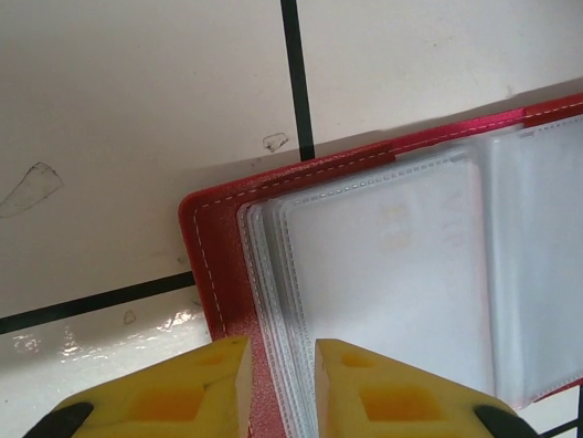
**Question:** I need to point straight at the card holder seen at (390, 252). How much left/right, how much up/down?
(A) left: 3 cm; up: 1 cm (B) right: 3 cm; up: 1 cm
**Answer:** B

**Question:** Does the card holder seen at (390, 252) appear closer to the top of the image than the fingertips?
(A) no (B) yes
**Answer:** B

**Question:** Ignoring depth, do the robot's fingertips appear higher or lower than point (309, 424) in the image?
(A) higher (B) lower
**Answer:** A

